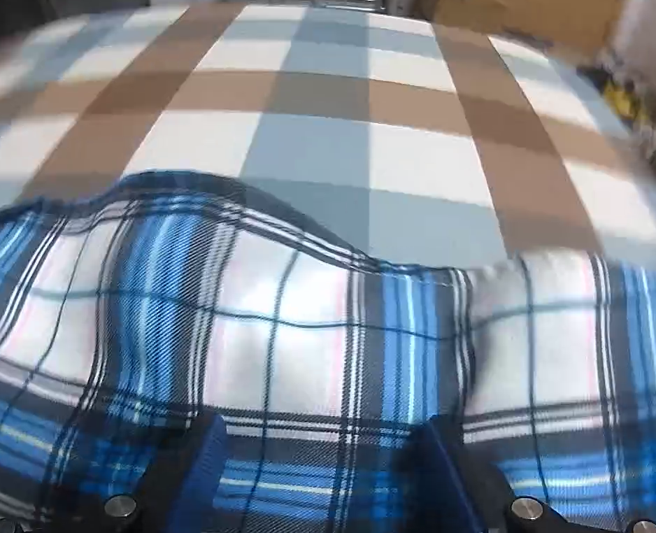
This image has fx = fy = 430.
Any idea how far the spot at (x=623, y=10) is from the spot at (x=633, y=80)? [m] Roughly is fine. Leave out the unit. 0.5
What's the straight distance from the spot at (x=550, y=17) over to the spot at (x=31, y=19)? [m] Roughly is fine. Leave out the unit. 2.3
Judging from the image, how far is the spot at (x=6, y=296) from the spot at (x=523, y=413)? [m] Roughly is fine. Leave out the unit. 0.2
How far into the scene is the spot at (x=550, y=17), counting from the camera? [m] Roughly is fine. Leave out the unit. 1.5
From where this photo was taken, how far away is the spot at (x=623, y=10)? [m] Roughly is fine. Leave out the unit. 1.4
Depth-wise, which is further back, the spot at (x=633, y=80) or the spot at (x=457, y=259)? spot at (x=633, y=80)
